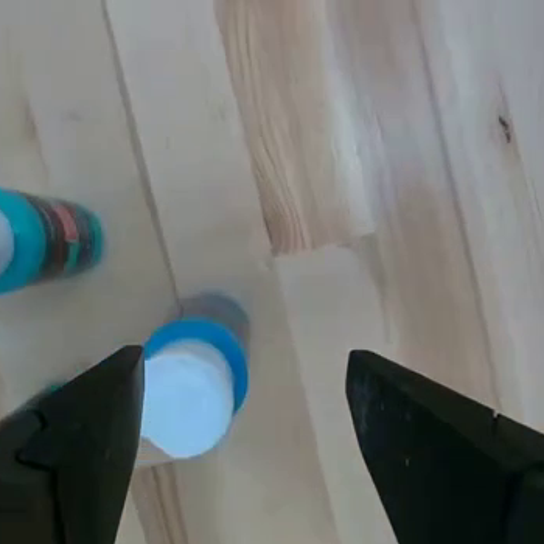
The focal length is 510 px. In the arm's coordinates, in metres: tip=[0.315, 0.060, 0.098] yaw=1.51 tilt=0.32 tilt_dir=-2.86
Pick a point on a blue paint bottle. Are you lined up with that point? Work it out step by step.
Blue paint bottle: pixel (188, 389)
Going straight down, the gripper lands at: (254, 309)
Error right in the image ~ -0.015 m
Error up in the image ~ -0.008 m
Image right, in the arm's axes = (cos(yaw), sin(yaw)) = (cos(1.51), sin(1.51)) = (0.061, 0.998)
Image up, in the arm's axes = (-sin(yaw), cos(yaw)) = (-0.998, 0.061)
Move = error right * image right + error up * image up = -0.015 * (0.061, 0.998) + (-0.008) * (-0.998, 0.061) = (0.007, -0.015) m
Goal = tip + move = (0.315, 0.060) + (0.007, -0.015) = (0.322, 0.045) m
Length of the move = sqrt(0.007**2 + (-0.015)**2) = 0.017 m
Lined up (within 0.02 m)? 0.017 < 0.02, so yes
